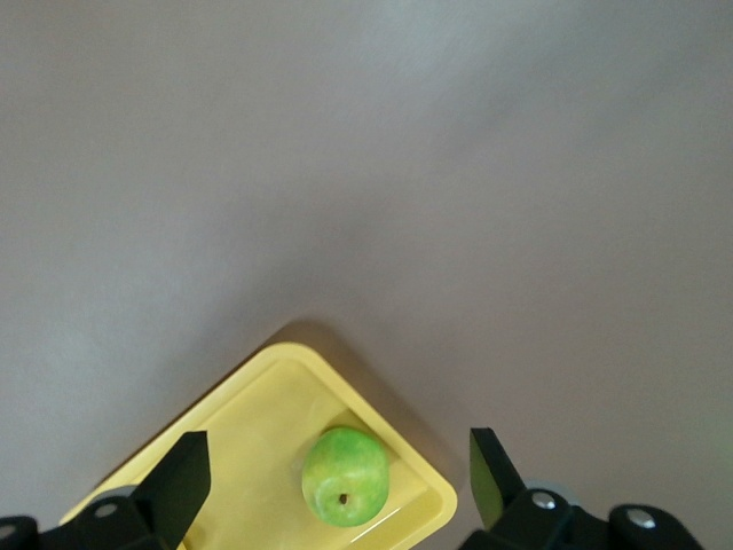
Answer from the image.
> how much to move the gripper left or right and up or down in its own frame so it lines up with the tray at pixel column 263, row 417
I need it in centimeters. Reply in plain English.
It's 8.9 cm to the left and 10.7 cm down in the gripper's frame.
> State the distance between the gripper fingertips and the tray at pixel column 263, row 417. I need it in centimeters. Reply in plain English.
Looks like 29.0 cm.
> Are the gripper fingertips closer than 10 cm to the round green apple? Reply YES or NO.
NO
